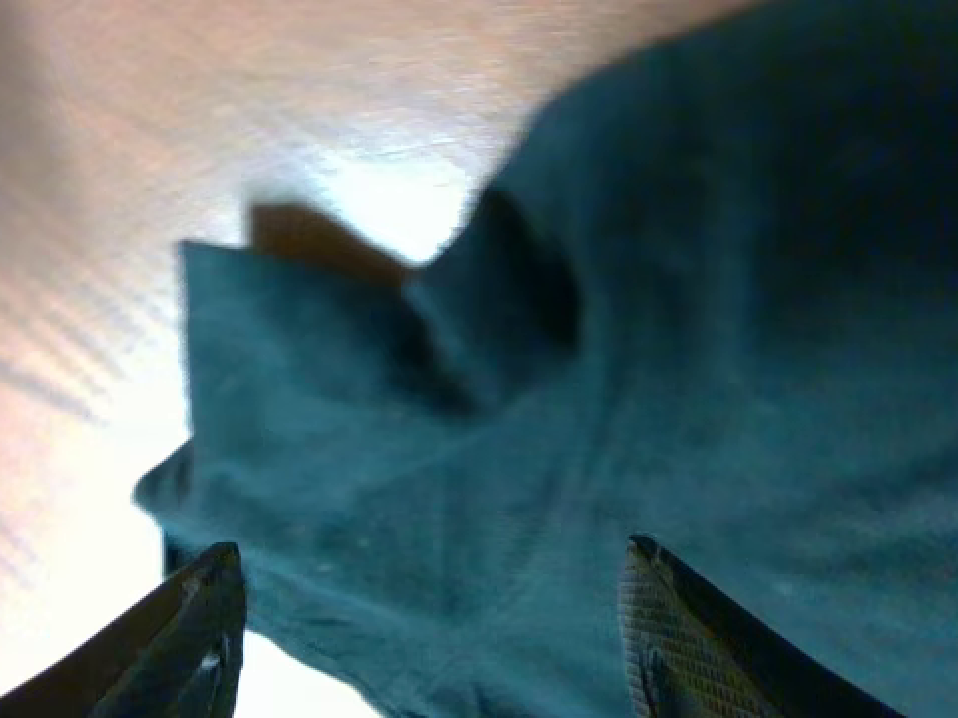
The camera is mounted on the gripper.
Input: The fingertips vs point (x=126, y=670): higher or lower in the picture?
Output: higher
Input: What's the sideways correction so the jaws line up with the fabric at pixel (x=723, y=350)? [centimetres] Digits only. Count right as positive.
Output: 6.4
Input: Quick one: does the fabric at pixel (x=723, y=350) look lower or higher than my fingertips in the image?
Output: higher
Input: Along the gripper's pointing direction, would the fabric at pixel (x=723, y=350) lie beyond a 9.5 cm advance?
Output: no
